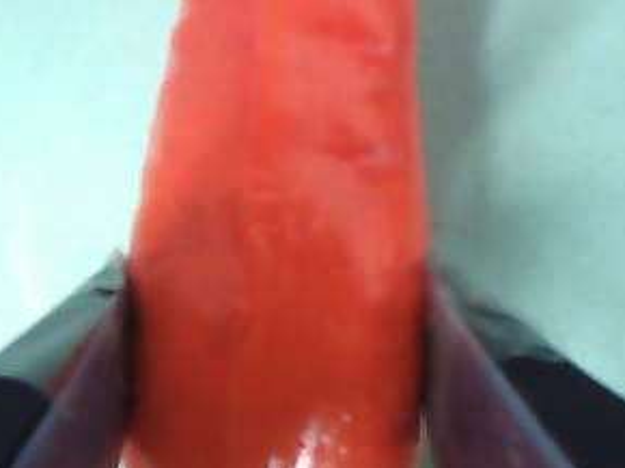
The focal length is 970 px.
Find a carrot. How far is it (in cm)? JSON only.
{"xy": [283, 221], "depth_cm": 11.3}
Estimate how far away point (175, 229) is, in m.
0.118
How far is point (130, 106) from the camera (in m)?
0.157
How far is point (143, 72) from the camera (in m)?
0.157
